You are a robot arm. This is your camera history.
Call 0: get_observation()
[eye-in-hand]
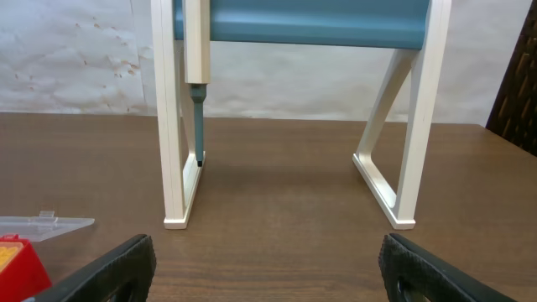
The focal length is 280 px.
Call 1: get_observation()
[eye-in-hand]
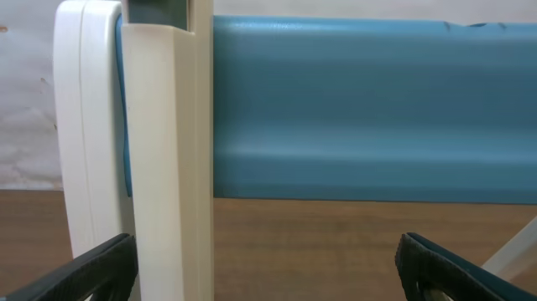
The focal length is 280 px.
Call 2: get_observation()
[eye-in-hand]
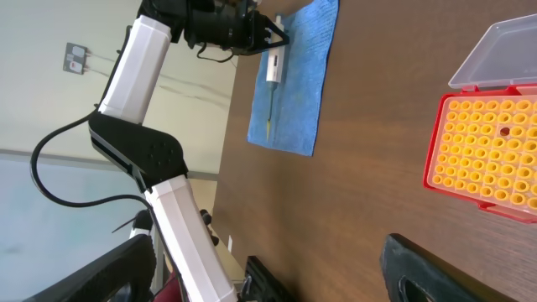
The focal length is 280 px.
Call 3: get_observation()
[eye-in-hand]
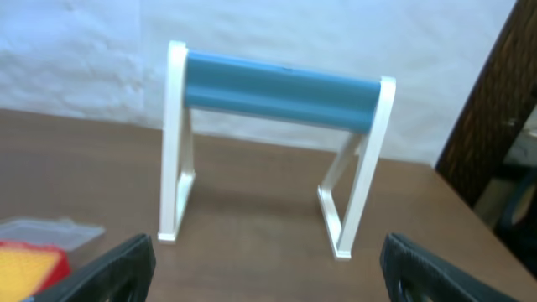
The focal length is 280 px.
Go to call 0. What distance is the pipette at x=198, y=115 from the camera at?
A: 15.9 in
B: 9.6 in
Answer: A
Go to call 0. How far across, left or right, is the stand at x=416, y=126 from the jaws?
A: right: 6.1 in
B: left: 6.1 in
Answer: A
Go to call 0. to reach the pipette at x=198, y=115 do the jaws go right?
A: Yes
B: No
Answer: B
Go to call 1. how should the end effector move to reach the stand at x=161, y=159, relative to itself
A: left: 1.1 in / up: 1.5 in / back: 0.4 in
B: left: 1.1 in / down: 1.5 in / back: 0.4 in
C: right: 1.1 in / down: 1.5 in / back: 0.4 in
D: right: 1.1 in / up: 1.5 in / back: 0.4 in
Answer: A
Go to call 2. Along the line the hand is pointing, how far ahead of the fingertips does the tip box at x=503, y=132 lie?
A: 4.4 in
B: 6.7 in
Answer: A
